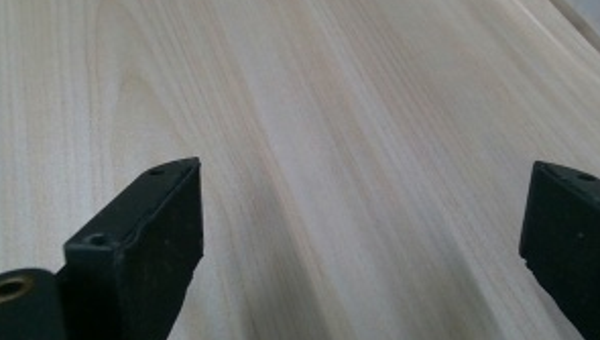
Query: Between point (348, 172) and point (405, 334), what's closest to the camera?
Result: Depth-wise, of point (348, 172) and point (405, 334), the nearer is point (405, 334).
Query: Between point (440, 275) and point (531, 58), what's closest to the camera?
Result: Depth-wise, of point (440, 275) and point (531, 58), the nearer is point (440, 275).
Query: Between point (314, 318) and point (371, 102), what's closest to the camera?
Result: Depth-wise, of point (314, 318) and point (371, 102), the nearer is point (314, 318).
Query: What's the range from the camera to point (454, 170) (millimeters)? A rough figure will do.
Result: Along the camera's viewing axis, point (454, 170) is 135 mm out.
